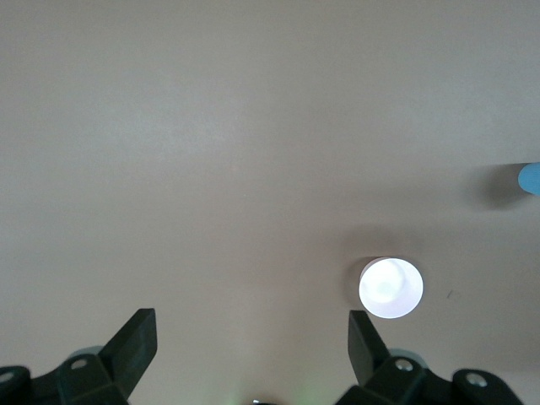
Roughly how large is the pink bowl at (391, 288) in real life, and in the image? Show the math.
True size ≈ 12.5 cm
Opposite edges: (359, 288), (423, 288)
Size in the image = 423 − 359 = 64 px
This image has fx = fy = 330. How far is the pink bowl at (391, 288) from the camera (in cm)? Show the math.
Distance from the camera = focal length × true size / size in the image = 330 × 12.5 / 64 = 64.5 cm
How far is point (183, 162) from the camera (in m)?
0.628
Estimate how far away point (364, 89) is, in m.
0.594
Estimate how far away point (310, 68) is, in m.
0.591
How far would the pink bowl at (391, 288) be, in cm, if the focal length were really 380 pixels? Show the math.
Distance from the camera = focal length × true size / size in the image = 380 × 12.5 / 64 = 74.2 cm
